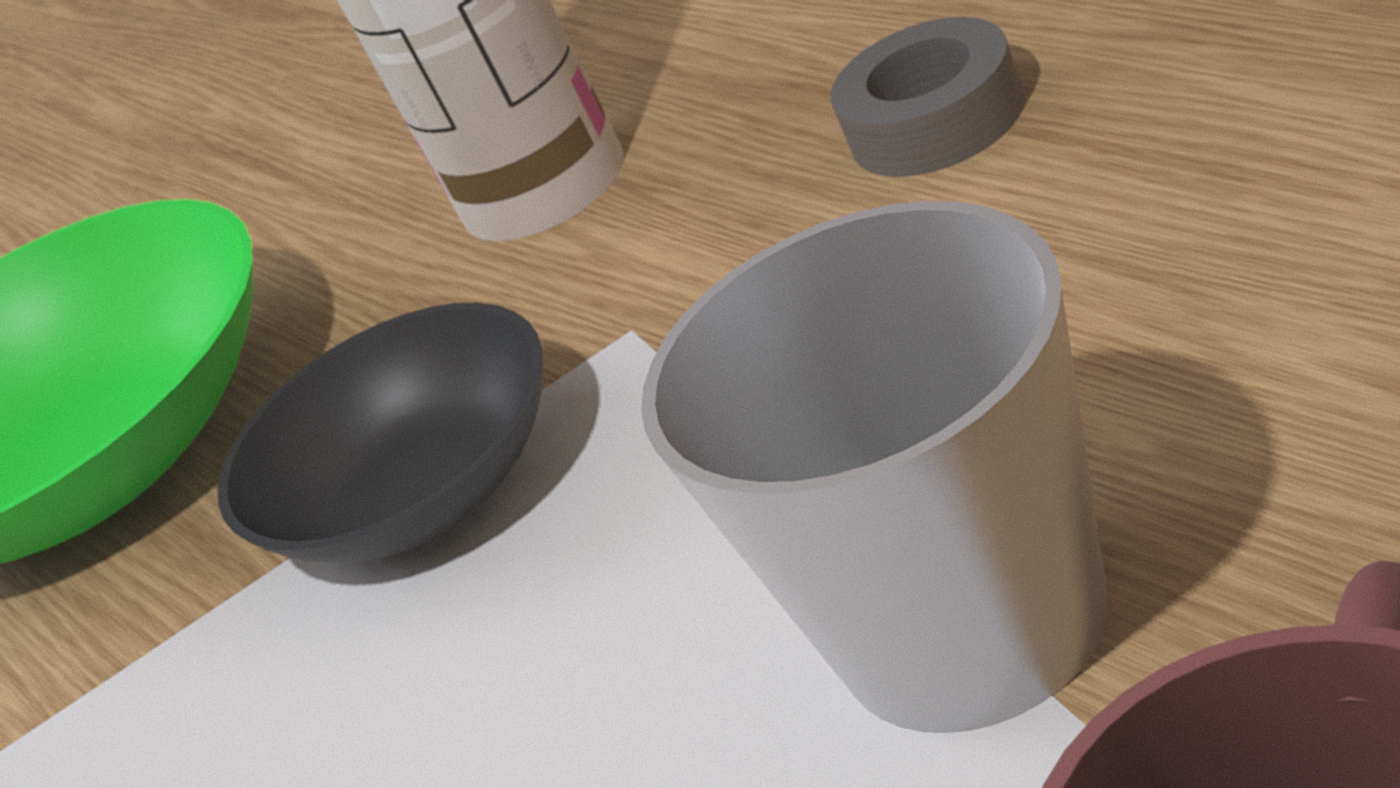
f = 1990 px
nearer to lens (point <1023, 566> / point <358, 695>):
point <1023, 566>
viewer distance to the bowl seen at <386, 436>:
57.2 centimeters
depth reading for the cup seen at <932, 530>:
36.3 centimeters
